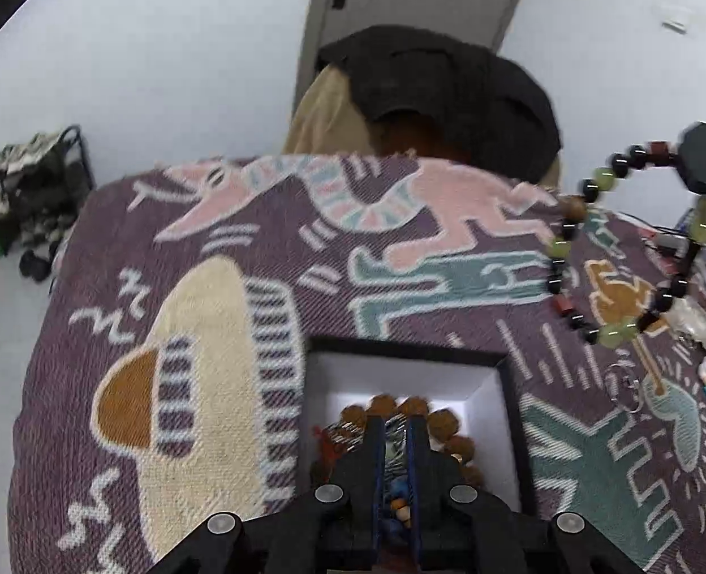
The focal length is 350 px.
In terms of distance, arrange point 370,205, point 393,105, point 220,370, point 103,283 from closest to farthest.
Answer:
point 220,370
point 103,283
point 370,205
point 393,105

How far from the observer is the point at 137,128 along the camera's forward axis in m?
1.266

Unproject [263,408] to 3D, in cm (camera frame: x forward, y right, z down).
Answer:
(19.0, -5.4, 6.9)

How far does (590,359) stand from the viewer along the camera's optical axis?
9.95 inches

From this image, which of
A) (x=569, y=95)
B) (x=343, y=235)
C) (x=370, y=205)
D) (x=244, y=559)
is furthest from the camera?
(x=569, y=95)

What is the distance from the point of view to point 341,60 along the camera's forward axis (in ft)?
1.560

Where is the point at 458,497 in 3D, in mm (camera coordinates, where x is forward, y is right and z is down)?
(69, 24, 49)

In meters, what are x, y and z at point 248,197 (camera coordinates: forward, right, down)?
(0.323, -0.102, -0.088)

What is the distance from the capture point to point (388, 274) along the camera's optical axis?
280 millimetres

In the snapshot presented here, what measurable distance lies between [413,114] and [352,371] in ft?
1.636

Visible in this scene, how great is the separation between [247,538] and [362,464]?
0.039m

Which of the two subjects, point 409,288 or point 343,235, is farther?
point 343,235

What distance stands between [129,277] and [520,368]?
1.034ft

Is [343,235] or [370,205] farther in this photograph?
[370,205]

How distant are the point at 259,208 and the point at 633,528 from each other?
0.421 meters

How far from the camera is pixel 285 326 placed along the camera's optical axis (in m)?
0.231

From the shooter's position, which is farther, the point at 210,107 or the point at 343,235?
the point at 210,107

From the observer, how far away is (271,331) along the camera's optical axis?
0.227 meters

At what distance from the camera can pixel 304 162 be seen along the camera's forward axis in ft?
1.140

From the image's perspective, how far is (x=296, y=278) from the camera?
0.263 meters

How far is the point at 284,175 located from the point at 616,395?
37.9cm

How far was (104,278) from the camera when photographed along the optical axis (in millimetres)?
233

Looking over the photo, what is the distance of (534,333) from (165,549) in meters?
0.307
